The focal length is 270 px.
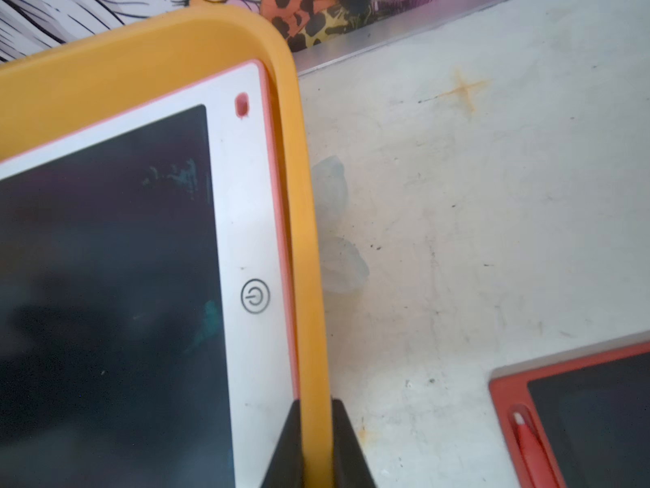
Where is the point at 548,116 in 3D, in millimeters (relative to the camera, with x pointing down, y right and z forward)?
(-70, 133, 169)

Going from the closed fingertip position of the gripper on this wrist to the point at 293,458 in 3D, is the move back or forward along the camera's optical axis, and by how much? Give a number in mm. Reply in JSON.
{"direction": "back", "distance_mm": 29}

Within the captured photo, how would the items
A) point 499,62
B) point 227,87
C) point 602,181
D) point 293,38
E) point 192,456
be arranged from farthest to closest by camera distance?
point 293,38
point 499,62
point 602,181
point 227,87
point 192,456

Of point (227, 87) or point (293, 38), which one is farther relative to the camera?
point (293, 38)

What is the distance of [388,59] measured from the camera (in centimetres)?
19.5

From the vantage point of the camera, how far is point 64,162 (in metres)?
0.137

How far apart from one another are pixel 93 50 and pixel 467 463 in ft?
0.843

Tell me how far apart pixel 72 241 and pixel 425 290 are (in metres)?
0.179

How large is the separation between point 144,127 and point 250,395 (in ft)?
0.415

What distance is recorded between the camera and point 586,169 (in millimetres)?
158

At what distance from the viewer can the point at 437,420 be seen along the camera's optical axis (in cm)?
13.4

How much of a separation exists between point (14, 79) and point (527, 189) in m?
0.286

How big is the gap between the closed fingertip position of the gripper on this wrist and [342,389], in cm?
5.5

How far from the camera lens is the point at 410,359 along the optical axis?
0.143 meters

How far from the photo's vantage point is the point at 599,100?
169mm

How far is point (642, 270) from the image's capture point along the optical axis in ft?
0.467

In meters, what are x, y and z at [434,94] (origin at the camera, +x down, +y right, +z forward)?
(-0.090, 0.070, 0.182)

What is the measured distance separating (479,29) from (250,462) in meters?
0.265

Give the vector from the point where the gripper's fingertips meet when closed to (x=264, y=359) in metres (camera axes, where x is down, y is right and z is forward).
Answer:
(-0.011, -0.023, 0.015)

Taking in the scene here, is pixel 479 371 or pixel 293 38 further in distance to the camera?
pixel 293 38

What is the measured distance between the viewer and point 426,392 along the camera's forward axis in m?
0.138

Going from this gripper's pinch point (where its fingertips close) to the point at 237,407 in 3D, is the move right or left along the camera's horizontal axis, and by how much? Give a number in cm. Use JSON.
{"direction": "left", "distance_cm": 3.3}

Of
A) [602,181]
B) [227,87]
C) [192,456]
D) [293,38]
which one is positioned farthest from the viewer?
[293,38]

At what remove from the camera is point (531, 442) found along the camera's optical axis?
12.5cm

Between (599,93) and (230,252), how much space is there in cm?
22.7

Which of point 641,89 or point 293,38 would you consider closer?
point 641,89

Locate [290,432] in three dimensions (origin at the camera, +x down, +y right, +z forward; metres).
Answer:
(0.048, -0.010, 0.073)
